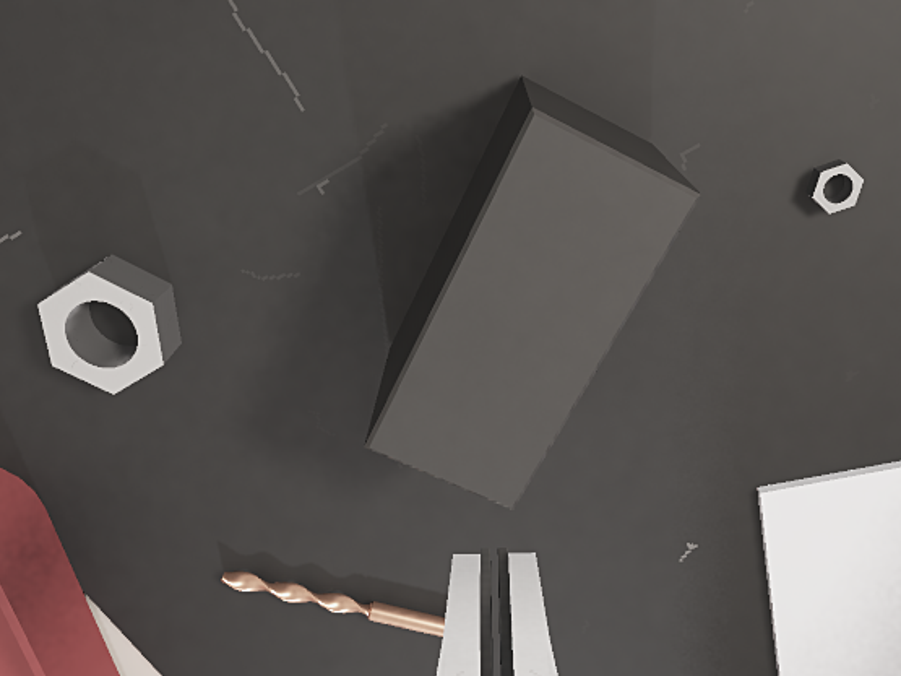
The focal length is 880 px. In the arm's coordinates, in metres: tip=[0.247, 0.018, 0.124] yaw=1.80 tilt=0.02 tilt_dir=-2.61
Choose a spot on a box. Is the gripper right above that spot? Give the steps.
Box: pixel (526, 294)
Where the gripper would land: (491, 355)
Offset right in the image: about 0.007 m
Offset up in the image: about 0.011 m
Image right, in the arm's axes = (cos(yaw), sin(yaw)) = (cos(1.80), sin(1.80)) = (-0.227, 0.974)
Image up, in the arm's axes = (-sin(yaw), cos(yaw)) = (-0.974, -0.227)
Move = offset right * image right + offset up * image up = 0.007 * (-0.227, 0.974) + 0.011 * (-0.974, -0.227) = (-0.012, 0.004) m
Target = tip + move = (0.247, 0.018) + (-0.012, 0.004) = (0.235, 0.022) m
Distance to move = sqrt((-0.012)^2 + 0.004^2) = 0.013 m
Lined up (within 0.02 m)? 0.013 < 0.02, so yes
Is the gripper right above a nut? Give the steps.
Nut: pixel (843, 195)
Where the gripper would land: (491, 355)
Offset right in the image: about 0.079 m
Offset up in the image: about 0.016 m
Image right, in the arm's axes = (cos(yaw), sin(yaw)) = (cos(1.80), sin(1.80)) = (-0.227, 0.974)
Image up, in the arm's axes = (-sin(yaw), cos(yaw)) = (-0.974, -0.227)
Move = offset right * image right + offset up * image up = 0.079 * (-0.227, 0.974) + 0.016 * (-0.974, -0.227) = (-0.034, 0.073) m
Target = tip + move = (0.247, 0.018) + (-0.034, 0.073) = (0.213, 0.091) m
Distance to move = sqrt((-0.034)^2 + 0.073^2) = 0.081 m
Lined up (within 0.02 m)? 0.081 >= 0.02, so no
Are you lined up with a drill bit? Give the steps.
Drill bit: pixel (340, 603)
Where the gripper would land: (491, 355)
Offset right in the image: about -0.042 m
Offset up in the image: about -0.094 m
Image right, in the arm's axes = (cos(yaw), sin(yaw)) = (cos(1.80), sin(1.80)) = (-0.227, 0.974)
Image up, in the arm's axes = (-sin(yaw), cos(yaw)) = (-0.974, -0.227)
Move = offset right * image right + offset up * image up = -0.042 * (-0.227, 0.974) + (-0.094) * (-0.974, -0.227) = (0.101, -0.020) m
Target = tip + move = (0.247, 0.018) + (0.101, -0.020) = (0.348, -0.002) m
Distance to move = sqrt(0.101^2 + (-0.020)^2) = 0.103 m
Lined up (within 0.02 m)? 0.103 >= 0.02, so no
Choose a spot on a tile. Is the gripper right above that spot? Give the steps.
Tile: pixel (885, 597)
Where the gripper would land: (491, 355)
Offset right in the image: about 0.106 m
Offset up in the image: about -0.095 m
Image right, in the arm's axes = (cos(yaw), sin(yaw)) = (cos(1.80), sin(1.80)) = (-0.227, 0.974)
Image up, in the arm's axes = (-sin(yaw), cos(yaw)) = (-0.974, -0.227)
Move = offset right * image right + offset up * image up = 0.106 * (-0.227, 0.974) + (-0.095) * (-0.974, -0.227) = (0.068, 0.125) m
Target = tip + move = (0.247, 0.018) + (0.068, 0.125) = (0.315, 0.143) m
Distance to move = sqrt(0.068^2 + 0.125^2) = 0.142 m
Lined up (within 0.02 m)? 0.142 >= 0.02, so no
